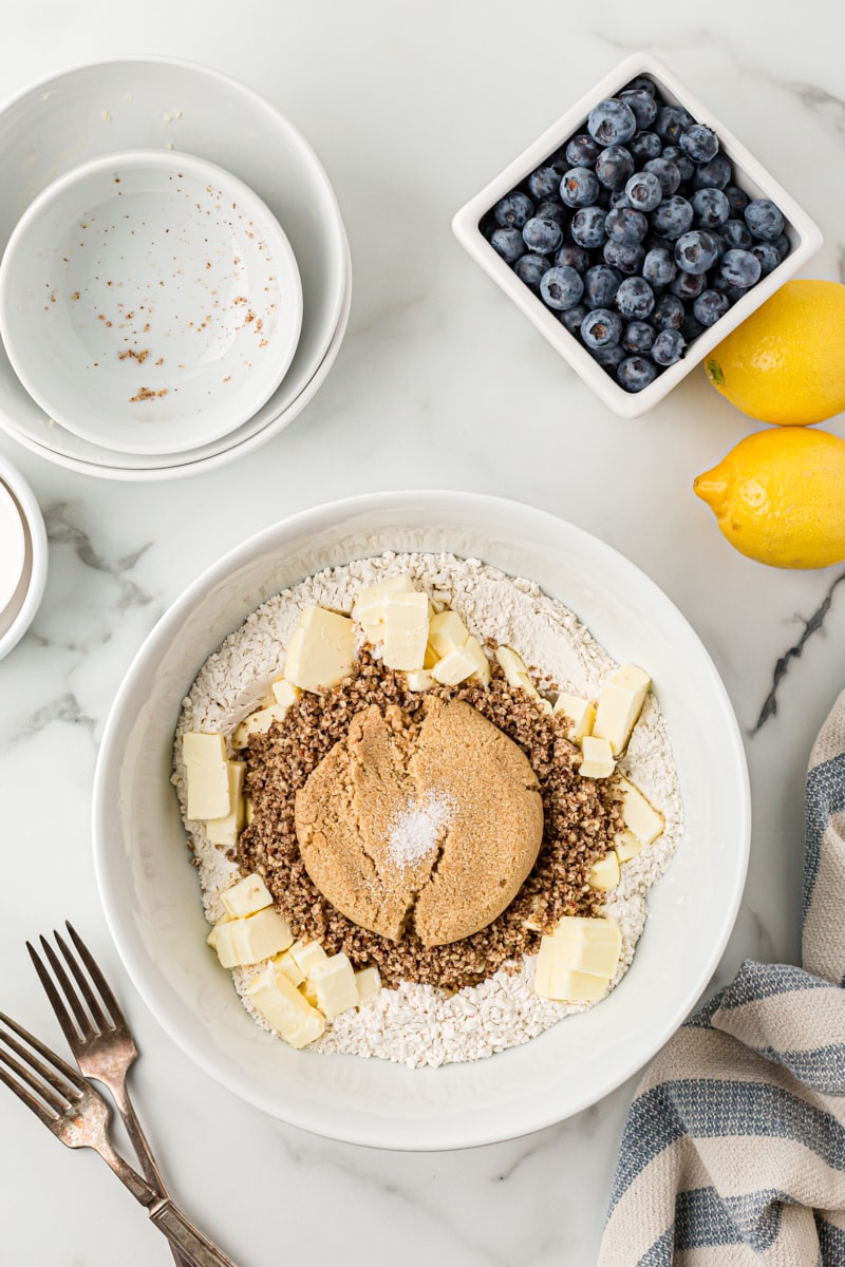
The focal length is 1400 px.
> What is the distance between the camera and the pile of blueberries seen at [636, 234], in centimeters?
52.9 cm
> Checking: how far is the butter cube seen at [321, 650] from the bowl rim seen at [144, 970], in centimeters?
14.3 cm
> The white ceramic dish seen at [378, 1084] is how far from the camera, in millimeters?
569 mm
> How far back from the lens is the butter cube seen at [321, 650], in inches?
22.3 in
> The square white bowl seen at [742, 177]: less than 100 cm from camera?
yep
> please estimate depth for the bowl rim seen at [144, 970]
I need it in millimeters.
541 mm
